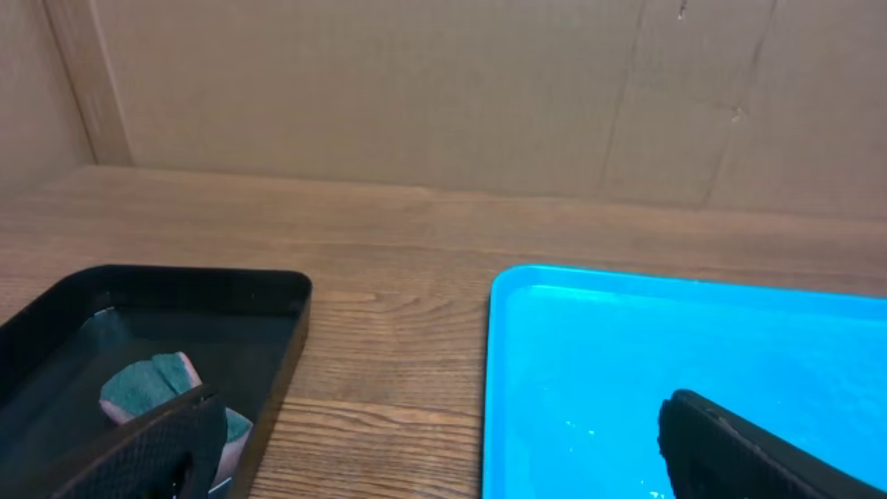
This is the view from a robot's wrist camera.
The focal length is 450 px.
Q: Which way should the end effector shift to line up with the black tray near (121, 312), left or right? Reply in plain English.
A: From what I can see, left.
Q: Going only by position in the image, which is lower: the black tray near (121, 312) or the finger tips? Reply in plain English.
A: The finger tips are lower in the image.
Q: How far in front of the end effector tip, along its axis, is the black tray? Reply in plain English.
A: About 22.8 centimeters.
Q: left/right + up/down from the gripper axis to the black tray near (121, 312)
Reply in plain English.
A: Move the gripper 26.0 centimeters to the left and 13.0 centimeters down.
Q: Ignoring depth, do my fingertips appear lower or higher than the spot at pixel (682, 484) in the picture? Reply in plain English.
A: In the picture, the fingertips appear higher than the spot at pixel (682, 484).
